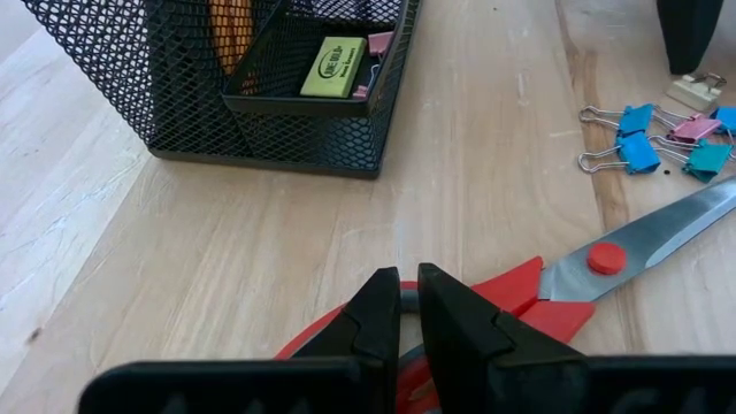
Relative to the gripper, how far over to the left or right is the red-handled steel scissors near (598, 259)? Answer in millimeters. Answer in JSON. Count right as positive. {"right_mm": 57}
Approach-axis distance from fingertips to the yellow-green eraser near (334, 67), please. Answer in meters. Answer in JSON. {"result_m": 0.103}
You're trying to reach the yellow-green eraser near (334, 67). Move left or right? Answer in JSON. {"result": "left"}
